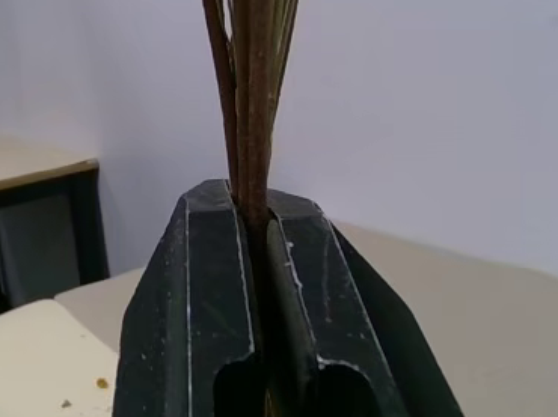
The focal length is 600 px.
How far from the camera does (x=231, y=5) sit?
0.245 ft

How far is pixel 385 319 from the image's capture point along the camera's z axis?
2.70 inches

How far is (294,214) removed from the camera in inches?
3.16

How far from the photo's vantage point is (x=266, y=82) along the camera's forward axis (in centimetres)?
7.7

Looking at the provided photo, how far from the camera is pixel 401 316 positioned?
70 millimetres

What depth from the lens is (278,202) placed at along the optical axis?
8.4 centimetres

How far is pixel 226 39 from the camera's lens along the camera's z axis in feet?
0.254

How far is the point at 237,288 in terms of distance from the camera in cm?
6.7

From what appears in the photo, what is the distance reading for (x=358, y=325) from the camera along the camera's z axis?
66 millimetres

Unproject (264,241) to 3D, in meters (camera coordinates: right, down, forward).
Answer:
(-0.002, 0.004, 0.081)
